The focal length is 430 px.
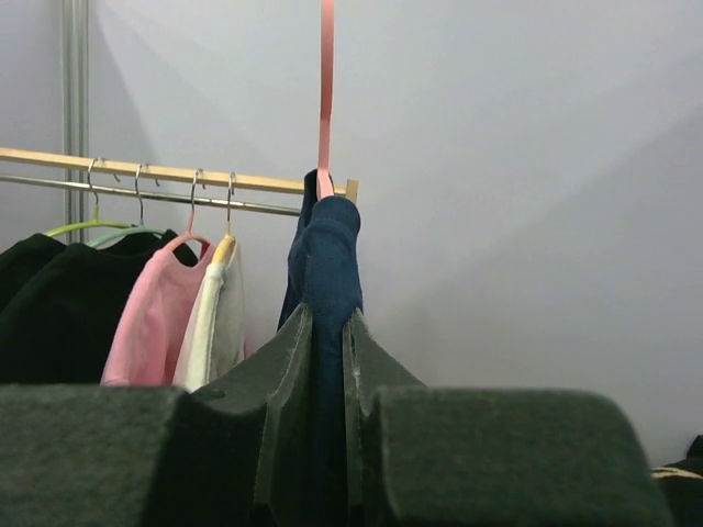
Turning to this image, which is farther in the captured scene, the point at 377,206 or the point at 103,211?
the point at 103,211

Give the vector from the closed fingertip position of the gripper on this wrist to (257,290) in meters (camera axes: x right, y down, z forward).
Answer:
(-0.161, 0.035, 0.643)

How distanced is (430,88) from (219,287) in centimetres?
43.4

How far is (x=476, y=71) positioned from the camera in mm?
612

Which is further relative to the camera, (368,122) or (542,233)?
(368,122)

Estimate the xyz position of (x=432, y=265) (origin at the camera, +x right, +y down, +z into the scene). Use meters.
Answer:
(0.132, 0.007, 0.673)

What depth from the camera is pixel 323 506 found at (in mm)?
94

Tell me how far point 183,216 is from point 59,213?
0.29 meters

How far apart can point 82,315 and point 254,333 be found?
38.8 cm

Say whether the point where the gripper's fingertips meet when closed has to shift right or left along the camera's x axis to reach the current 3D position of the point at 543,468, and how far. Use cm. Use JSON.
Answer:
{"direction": "right", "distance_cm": 2.0}

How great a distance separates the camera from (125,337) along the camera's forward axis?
14.57 inches

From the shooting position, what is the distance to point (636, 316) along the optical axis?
0.58 meters

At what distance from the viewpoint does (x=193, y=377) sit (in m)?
0.36

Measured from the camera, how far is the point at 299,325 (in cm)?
12.1

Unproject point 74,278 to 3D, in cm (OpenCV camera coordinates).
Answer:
(-28.1, 1.8, 43.4)

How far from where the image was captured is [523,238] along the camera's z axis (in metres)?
0.62

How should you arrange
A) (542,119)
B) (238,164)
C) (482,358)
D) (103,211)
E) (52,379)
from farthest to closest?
1. (103,211)
2. (238,164)
3. (482,358)
4. (542,119)
5. (52,379)

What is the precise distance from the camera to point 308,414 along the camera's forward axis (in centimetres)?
9.4

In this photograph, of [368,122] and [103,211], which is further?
[103,211]

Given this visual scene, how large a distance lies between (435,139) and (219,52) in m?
0.43

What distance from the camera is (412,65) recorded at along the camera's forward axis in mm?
642

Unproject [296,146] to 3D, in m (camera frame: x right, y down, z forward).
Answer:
(-0.089, -0.195, 0.732)

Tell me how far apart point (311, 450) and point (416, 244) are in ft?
1.95

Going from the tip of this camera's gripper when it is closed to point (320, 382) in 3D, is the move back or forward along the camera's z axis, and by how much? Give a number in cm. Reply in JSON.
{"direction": "back", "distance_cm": 4.0}

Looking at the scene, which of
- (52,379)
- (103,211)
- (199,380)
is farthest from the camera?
(103,211)

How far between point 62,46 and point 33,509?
1084 millimetres

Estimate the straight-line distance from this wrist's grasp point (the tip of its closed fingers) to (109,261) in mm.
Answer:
411
